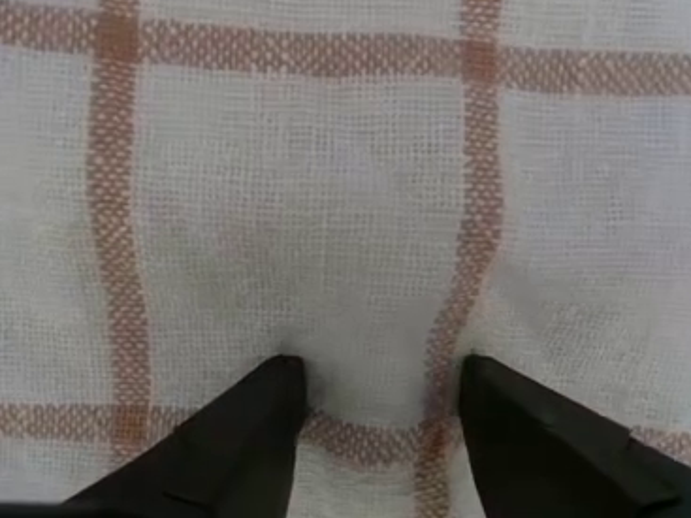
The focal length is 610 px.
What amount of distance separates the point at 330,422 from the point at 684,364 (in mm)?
66

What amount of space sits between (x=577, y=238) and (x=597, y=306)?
0.044ft

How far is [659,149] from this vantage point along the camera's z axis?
0.11 m

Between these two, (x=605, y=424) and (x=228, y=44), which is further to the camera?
(x=228, y=44)

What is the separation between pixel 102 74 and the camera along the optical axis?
99 millimetres

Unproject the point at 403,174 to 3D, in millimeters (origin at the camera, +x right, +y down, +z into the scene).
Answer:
(10, -14, 105)

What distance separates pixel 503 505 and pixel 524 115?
6.4 centimetres

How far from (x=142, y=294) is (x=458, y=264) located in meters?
0.06

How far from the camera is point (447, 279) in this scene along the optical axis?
0.355ft

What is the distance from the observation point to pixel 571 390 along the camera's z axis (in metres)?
0.11

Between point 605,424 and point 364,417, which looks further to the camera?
point 364,417

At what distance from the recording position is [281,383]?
3.58 inches

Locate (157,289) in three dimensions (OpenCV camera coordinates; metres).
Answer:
(-0.033, 0.005, 0.104)

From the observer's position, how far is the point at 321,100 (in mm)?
104

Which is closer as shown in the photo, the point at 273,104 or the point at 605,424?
the point at 605,424

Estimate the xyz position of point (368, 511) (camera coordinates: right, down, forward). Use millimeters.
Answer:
(4, 47, 113)

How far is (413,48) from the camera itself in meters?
0.10

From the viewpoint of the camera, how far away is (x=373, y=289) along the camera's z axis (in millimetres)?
107

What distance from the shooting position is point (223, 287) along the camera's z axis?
0.345ft

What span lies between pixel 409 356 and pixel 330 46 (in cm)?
5.5

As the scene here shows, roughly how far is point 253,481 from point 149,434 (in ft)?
0.14
